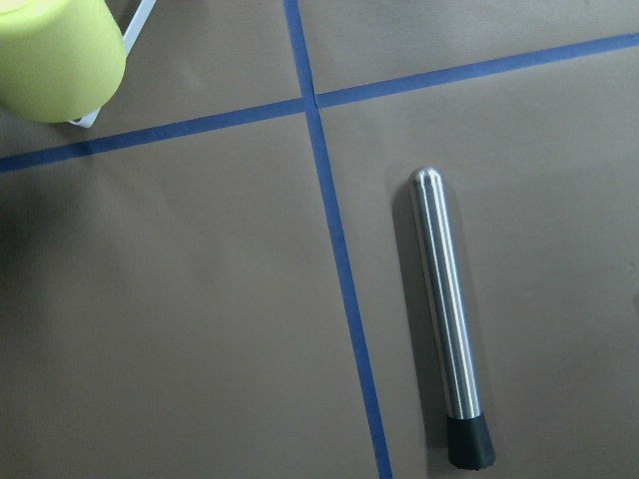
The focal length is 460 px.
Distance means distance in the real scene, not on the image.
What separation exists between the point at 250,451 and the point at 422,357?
14.1 cm

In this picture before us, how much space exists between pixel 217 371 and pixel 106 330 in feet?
0.27

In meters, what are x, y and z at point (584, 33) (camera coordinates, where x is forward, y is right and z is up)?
(0.324, 0.186, 0.147)

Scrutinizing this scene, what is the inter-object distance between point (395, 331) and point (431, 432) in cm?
7.9

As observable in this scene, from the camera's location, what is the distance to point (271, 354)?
33.0 cm

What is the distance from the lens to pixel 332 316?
0.33m

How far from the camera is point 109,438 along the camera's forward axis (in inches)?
12.99

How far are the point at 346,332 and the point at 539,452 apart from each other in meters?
0.17

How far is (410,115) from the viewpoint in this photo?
12.75 inches

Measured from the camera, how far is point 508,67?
32.4 centimetres

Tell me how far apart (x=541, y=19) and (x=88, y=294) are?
37.0 centimetres

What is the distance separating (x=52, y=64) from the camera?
0.20m

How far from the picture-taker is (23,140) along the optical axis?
31.6 cm

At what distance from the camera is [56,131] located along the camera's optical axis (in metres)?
0.32

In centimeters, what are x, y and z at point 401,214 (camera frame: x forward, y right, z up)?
(32.8, 5.8, 2.0)

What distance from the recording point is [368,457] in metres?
0.34

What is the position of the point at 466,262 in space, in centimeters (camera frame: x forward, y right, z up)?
(33.1, 10.5, -1.5)

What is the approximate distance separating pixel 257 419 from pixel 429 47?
0.949 ft
